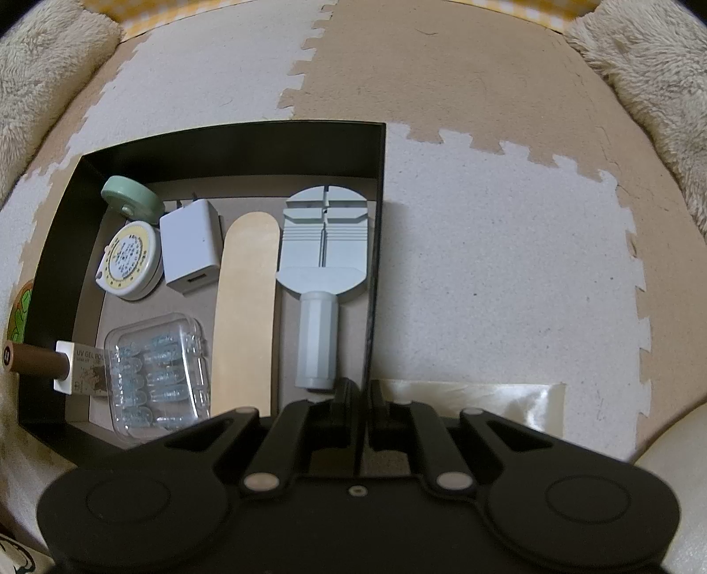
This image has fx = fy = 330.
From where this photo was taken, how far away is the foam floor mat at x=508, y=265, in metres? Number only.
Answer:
0.186
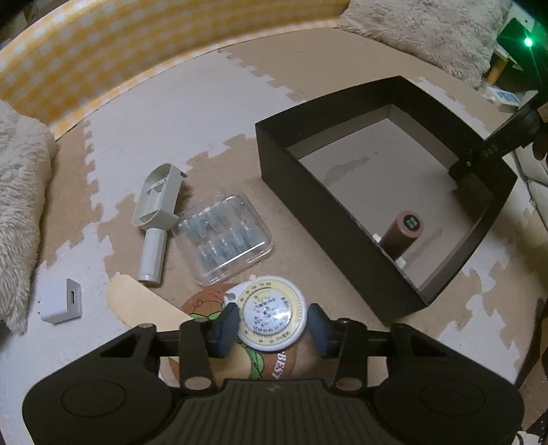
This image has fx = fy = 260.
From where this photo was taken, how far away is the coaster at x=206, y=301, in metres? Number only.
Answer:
0.188
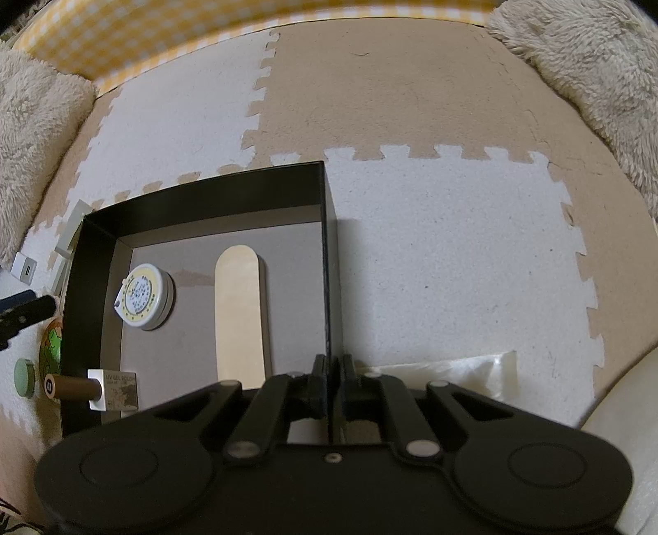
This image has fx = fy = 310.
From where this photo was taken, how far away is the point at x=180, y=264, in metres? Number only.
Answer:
0.224
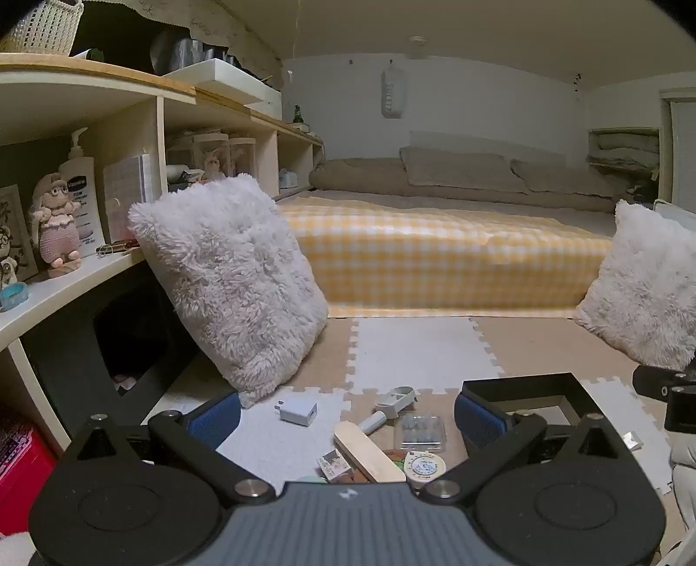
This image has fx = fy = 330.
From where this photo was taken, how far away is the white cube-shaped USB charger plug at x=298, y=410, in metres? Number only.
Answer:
0.458
